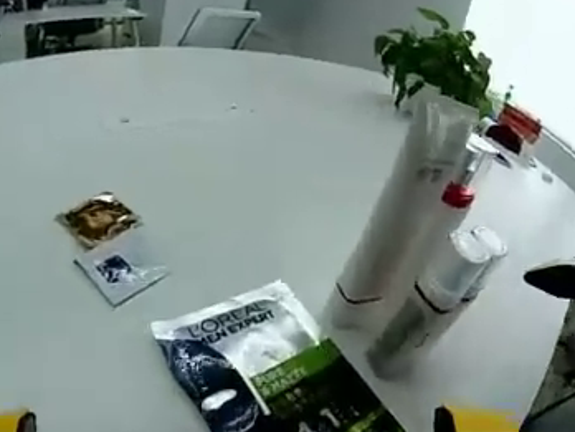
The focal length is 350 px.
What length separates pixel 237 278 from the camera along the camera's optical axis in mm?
283

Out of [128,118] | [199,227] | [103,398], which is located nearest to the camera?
[103,398]

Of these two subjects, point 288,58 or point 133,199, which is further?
point 288,58

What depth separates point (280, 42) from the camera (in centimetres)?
317.8

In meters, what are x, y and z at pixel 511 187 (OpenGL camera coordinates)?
(0.600, 0.091, -0.792)

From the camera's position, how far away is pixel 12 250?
231mm

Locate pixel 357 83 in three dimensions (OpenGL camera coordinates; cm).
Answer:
(25.2, 45.8, -113.7)

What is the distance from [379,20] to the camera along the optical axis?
241.8 cm

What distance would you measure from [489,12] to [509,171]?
1.72 meters

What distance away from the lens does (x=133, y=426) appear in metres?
0.16

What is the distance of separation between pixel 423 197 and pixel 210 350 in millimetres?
170

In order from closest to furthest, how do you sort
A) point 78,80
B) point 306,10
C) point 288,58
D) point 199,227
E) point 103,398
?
point 103,398, point 199,227, point 78,80, point 288,58, point 306,10

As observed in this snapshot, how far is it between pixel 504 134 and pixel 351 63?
5.838 feet

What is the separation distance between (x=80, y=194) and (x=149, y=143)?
141 mm

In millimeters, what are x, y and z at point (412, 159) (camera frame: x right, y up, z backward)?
(71, 33, -189)

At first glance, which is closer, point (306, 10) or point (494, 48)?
point (494, 48)

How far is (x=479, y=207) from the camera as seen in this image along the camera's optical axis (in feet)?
1.91

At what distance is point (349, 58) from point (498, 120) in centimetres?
169.3

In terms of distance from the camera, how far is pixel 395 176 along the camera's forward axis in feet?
0.65

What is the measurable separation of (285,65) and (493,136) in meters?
0.91

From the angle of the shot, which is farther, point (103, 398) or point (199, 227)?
point (199, 227)

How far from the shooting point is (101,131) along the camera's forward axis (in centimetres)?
42.8

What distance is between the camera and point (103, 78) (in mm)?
618
